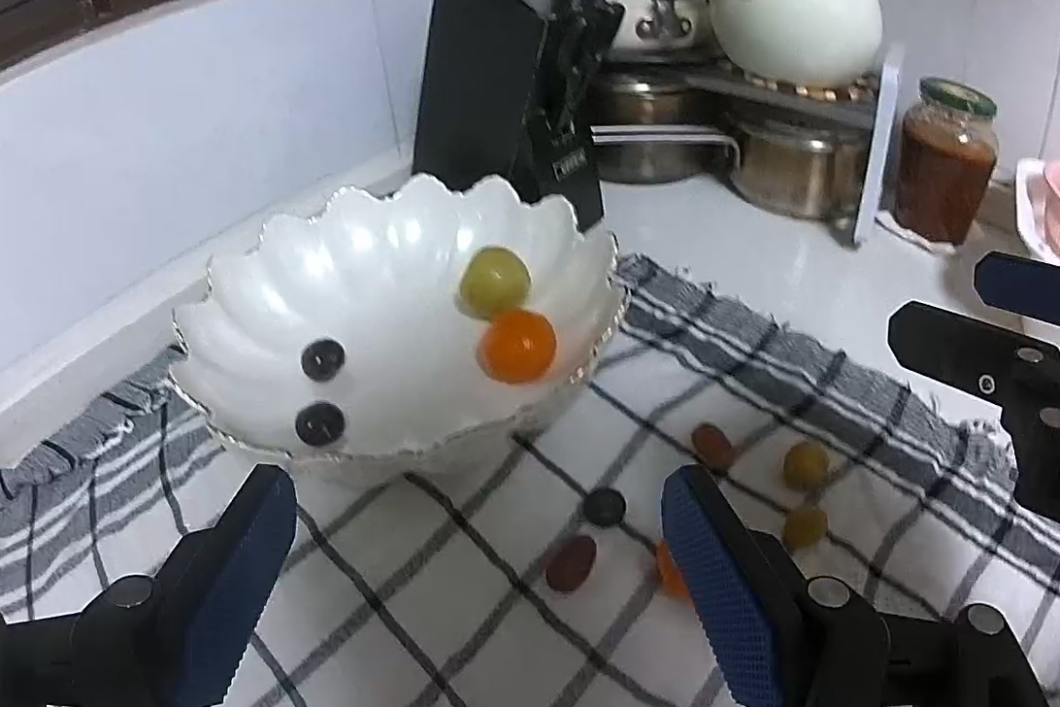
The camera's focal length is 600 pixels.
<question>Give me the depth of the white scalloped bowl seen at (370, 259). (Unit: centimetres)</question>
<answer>About 46.3cm</answer>
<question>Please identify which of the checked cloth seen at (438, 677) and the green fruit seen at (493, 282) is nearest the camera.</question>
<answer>The checked cloth</answer>
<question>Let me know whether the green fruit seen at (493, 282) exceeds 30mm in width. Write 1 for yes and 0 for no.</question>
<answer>1</answer>
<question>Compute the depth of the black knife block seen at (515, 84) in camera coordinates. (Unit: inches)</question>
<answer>About 15.9in</answer>
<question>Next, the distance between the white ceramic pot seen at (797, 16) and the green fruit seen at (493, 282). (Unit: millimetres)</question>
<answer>About 317mm</answer>
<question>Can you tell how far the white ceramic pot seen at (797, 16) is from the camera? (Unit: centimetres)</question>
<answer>About 37.1cm</answer>
